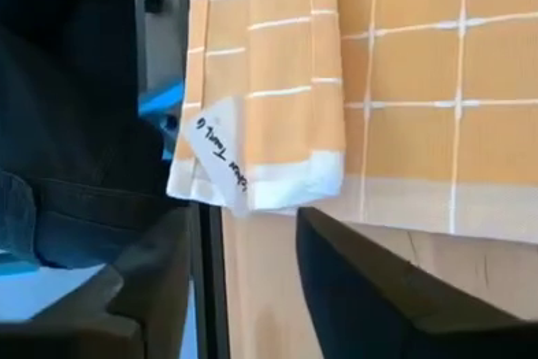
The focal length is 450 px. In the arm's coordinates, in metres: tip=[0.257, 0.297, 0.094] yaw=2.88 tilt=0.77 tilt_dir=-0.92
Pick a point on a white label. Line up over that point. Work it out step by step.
White label: at (211, 129)
Spot straight below the gripper: (377, 211)
Offset right in the picture ~ -0.073 m
Offset up in the picture ~ 0.038 m
Picture right, in the arm's axes = (cos(yaw), sin(yaw)) = (cos(2.88), sin(2.88)) = (-0.966, 0.259)
Picture up, in the arm's axes = (-sin(yaw), cos(yaw)) = (-0.259, -0.966)
Move = offset right * picture right + offset up * picture up = -0.073 * (-0.966, 0.259) + 0.038 * (-0.259, -0.966) = (0.061, -0.056) m
Target = tip + move = (0.257, 0.297) + (0.061, -0.056) = (0.318, 0.241) m
Length of the move = sqrt(0.061**2 + (-0.056)**2) = 0.083 m
Lined up before the move (within 0.02 m)? 0.083 >= 0.02, so no
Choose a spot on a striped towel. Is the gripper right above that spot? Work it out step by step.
Striped towel: at (488, 45)
Spot straight below the gripper: (377, 211)
Offset right in the picture ~ 0.043 m
Offset up in the picture ~ 0.063 m
Picture right, in the arm's axes = (cos(yaw), sin(yaw)) = (cos(2.88), sin(2.88)) = (-0.966, 0.259)
Picture up, in the arm's axes = (-sin(yaw), cos(yaw)) = (-0.259, -0.966)
Move = offset right * picture right + offset up * picture up = 0.043 * (-0.966, 0.259) + 0.063 * (-0.259, -0.966) = (-0.058, -0.050) m
Target = tip + move = (0.257, 0.297) + (-0.058, -0.050) = (0.199, 0.247) m
Length of the move = sqrt((-0.058)**2 + (-0.050)**2) = 0.077 m
Lined up (within 0.02 m)? 0.077 >= 0.02, so no
